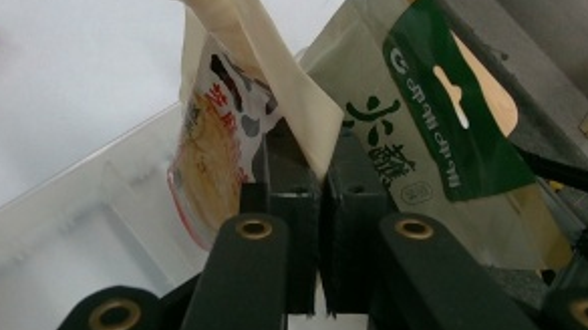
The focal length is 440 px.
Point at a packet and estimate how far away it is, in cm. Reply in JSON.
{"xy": [383, 61], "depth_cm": 19.2}
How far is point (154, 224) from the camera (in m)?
0.26
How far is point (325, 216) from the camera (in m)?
0.09
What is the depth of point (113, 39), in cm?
29.1
